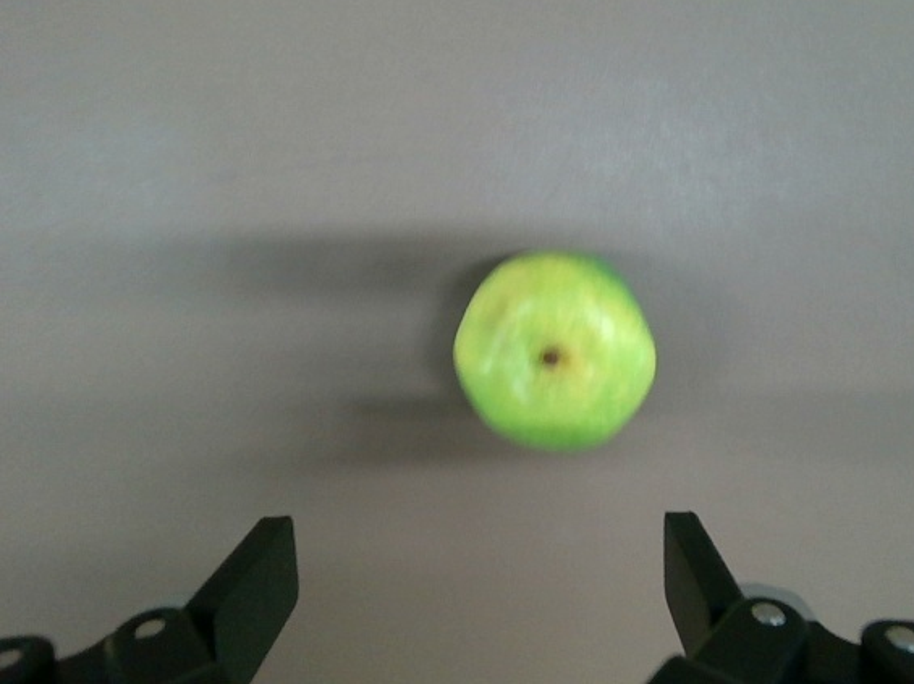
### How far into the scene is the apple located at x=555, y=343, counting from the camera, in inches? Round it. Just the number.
9

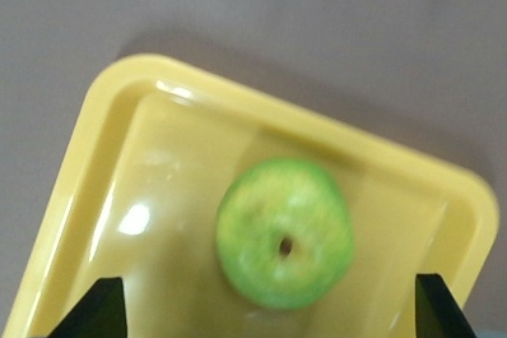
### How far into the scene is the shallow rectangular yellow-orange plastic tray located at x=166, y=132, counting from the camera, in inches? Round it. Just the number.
12

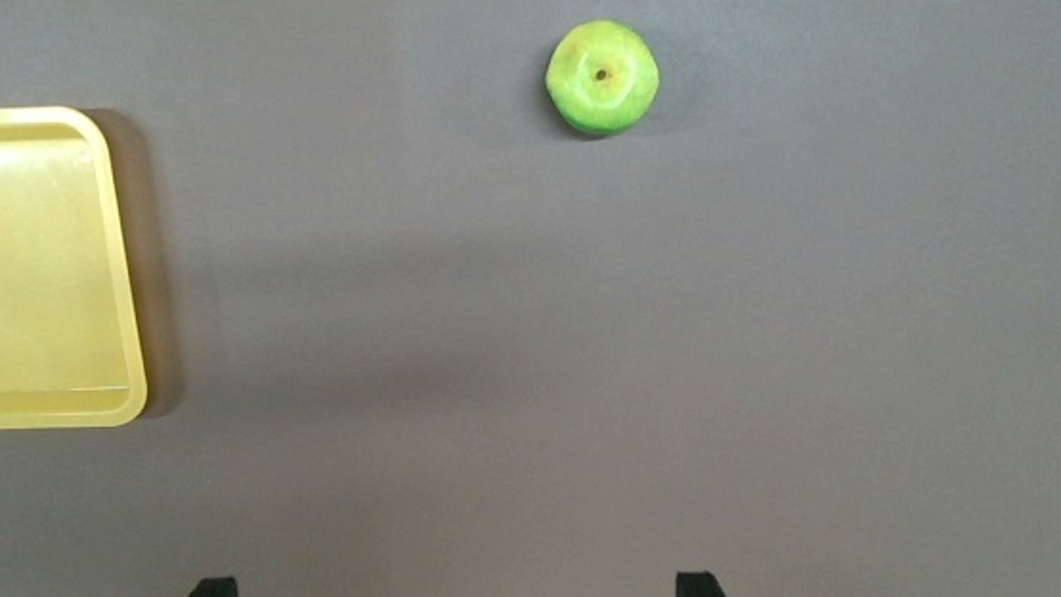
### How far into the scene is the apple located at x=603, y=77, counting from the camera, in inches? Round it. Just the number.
20

